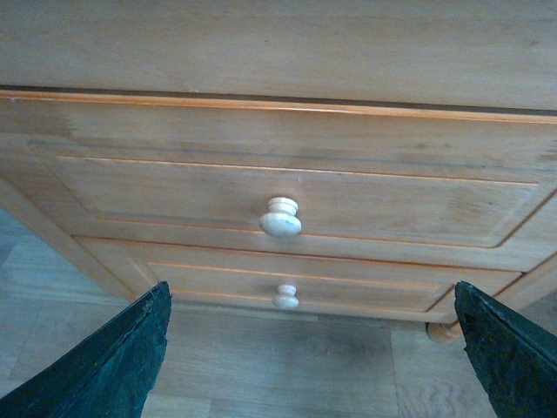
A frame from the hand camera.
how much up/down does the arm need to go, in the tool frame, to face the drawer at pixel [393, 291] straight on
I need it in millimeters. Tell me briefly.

It's 148 mm down.

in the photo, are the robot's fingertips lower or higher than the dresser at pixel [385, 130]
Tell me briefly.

In the photo, the robot's fingertips appear lower than the dresser at pixel [385, 130].

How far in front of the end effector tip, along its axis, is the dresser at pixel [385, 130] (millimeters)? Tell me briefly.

78 mm forward.

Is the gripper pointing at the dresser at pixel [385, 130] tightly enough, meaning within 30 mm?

No.

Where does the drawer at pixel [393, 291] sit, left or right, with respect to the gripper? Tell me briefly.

Right for the drawer at pixel [393, 291].

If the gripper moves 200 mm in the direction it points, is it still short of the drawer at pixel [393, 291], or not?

No.

